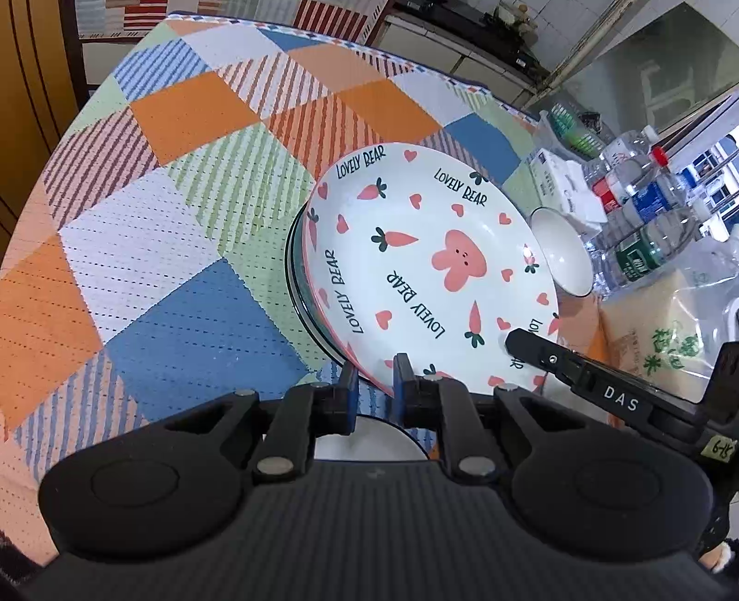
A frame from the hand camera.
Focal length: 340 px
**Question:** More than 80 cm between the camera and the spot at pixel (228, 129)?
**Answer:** no

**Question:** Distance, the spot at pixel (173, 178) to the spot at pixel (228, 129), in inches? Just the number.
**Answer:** 3.4

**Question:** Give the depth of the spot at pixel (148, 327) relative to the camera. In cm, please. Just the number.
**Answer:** 21.9

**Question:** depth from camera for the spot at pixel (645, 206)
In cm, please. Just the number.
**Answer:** 37.7

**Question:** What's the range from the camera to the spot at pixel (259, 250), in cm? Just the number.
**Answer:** 28.2

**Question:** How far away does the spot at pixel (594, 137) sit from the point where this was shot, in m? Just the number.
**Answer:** 0.479

